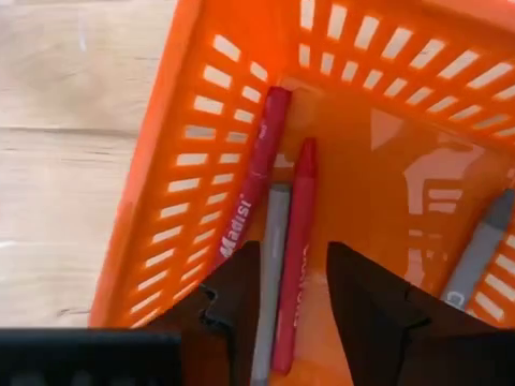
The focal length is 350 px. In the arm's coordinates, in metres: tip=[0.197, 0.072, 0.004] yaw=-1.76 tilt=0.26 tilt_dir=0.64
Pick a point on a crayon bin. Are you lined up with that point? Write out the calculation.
Crayon bin: pixel (452, 89)
Spot straight below the gripper: (302, 244)
Error right in the image ≈ 0.038 m
Error up in the image ≈ 0.049 m
Image right, in the arm's axes = (cos(yaw), sin(yaw)) = (cos(-1.76), sin(-1.76)) = (-0.188, -0.982)
Image up, in the arm's axes = (-sin(yaw), cos(yaw)) = (0.982, -0.188)
Move = error right · image right + error up · image up = 0.038 · (-0.188, -0.982) + 0.049 · (0.982, -0.188) = (0.041, -0.047) m
Target = tip + move = (0.197, 0.072) + (0.041, -0.047) = (0.238, 0.025) m
Length of the move = √(0.041² + (-0.047)²) = 0.062 m
Lined up (within 0.02 m)? 0.062 ≥ 0.02, so no
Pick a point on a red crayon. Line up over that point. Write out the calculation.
Red crayon: pixel (302, 213)
Spot straight below the gripper: (302, 244)
Error right in the image ≈ -0.001 m
Error up in the image ≈ 0.010 m
Image right, in the arm's axes = (cos(yaw), sin(yaw)) = (cos(-1.76), sin(-1.76)) = (-0.188, -0.982)
Image up, in the arm's axes = (-sin(yaw), cos(yaw)) = (0.982, -0.188)
Move = error right · image right + error up · image up = -0.001 · (-0.188, -0.982) + 0.010 · (0.982, -0.188) = (0.010, -0.001) m
Target = tip + move = (0.197, 0.072) + (0.010, -0.001) = (0.207, 0.071) m
Length of the move = √(0.010² + (-0.001)²) = 0.010 m
Lined up before the move (within 0.02 m)? 0.010 < 0.02, so yes
